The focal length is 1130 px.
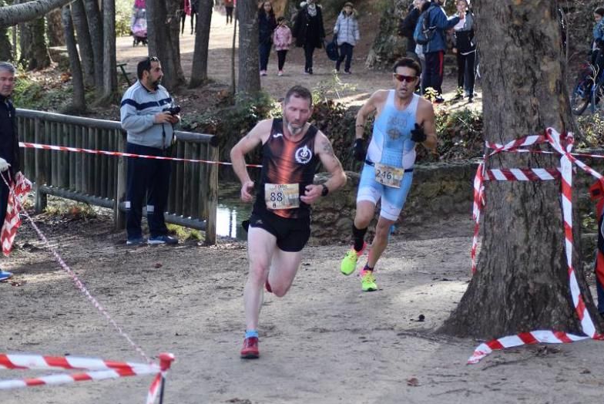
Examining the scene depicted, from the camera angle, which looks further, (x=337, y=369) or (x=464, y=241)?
(x=464, y=241)

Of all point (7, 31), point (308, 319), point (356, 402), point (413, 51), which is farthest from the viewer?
point (7, 31)

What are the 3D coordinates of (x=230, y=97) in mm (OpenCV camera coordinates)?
(-1571, -2302, 24958)

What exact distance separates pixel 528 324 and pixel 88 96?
2304cm

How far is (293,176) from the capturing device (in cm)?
769

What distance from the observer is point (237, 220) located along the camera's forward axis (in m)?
17.0

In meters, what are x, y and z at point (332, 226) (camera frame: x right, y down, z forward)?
(0.37, 0.30, 13.74)

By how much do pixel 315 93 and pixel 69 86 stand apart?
1202 cm

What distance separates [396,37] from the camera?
30.3m

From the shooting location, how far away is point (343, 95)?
2392 cm

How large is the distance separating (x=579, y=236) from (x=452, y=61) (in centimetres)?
2105

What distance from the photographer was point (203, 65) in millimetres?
27982

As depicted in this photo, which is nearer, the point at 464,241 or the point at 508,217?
the point at 508,217

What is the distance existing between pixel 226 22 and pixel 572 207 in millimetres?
49823

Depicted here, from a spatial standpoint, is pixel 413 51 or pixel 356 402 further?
pixel 413 51

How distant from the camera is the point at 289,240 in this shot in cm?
774

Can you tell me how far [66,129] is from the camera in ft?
47.9

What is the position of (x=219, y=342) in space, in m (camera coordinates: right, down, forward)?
(-0.59, 1.01, 8.08)

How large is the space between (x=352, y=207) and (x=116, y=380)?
23.0 ft

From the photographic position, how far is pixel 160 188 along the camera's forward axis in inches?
495

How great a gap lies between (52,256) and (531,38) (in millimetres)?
6540

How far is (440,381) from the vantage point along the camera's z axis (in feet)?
23.0

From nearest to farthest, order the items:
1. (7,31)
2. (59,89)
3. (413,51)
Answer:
(413,51) → (59,89) → (7,31)
